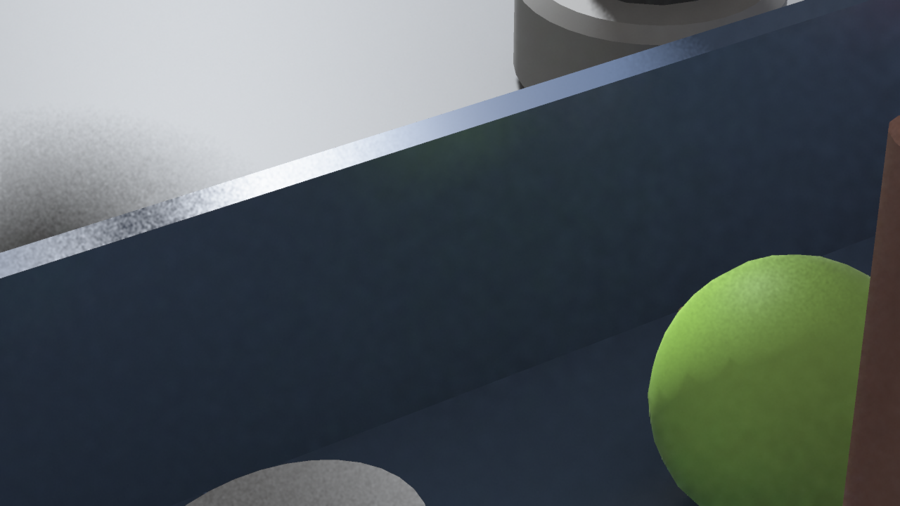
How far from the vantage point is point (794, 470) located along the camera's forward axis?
0.446 m

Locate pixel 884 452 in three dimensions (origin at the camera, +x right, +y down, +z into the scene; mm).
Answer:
(67, 31, 341)

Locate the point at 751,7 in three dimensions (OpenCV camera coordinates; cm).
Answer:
(8.5, -6.9, 62.3)

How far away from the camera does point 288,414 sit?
1.631 ft

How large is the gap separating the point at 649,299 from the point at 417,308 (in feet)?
0.231

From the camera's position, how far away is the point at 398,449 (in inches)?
19.97

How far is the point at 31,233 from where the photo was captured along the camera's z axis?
1.934 ft

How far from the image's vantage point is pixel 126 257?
0.451 m

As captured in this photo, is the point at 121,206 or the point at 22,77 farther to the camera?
the point at 22,77

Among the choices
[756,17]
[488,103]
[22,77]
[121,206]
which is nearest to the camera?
[488,103]

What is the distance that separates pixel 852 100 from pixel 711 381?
0.425ft

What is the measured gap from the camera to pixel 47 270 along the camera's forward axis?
442mm

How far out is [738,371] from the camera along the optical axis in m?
0.447

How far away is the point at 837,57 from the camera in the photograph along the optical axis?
54.2 centimetres

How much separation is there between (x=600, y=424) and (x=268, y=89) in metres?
0.188

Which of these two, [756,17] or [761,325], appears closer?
[761,325]

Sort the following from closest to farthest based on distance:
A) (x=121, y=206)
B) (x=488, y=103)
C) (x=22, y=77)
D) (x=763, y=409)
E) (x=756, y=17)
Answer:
1. (x=763, y=409)
2. (x=488, y=103)
3. (x=756, y=17)
4. (x=121, y=206)
5. (x=22, y=77)

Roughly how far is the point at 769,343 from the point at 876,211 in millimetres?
143

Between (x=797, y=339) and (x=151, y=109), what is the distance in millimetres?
261

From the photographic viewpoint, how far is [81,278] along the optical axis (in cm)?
44.8

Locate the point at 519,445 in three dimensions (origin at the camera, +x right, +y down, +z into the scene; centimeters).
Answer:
(1.6, 4.4, 50.9)

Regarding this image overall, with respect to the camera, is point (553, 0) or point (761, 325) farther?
point (553, 0)

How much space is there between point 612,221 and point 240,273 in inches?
3.95
